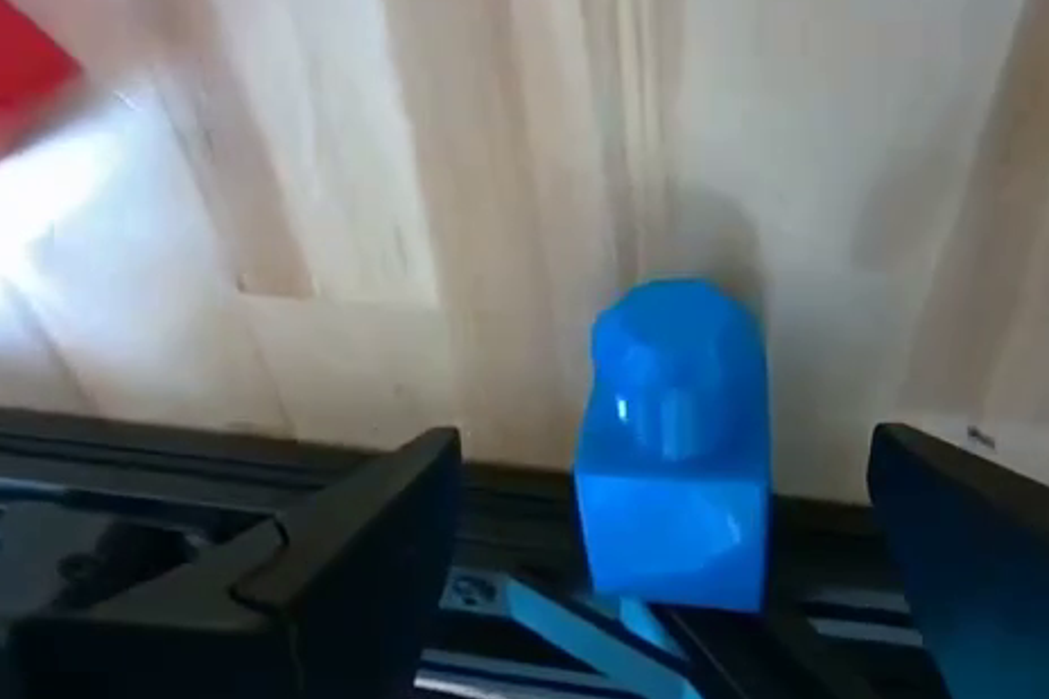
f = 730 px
1. Would you mind estimating how wide the blue block at 674,476 is, in cm?
It's about 3.0 cm across.
2. Estimate the actual length of the blue block at 674,476. (in cm)
I'd say 5.8 cm.
3. What is the depth value of the blue block at 674,476, in cm?
Around 11.5 cm.
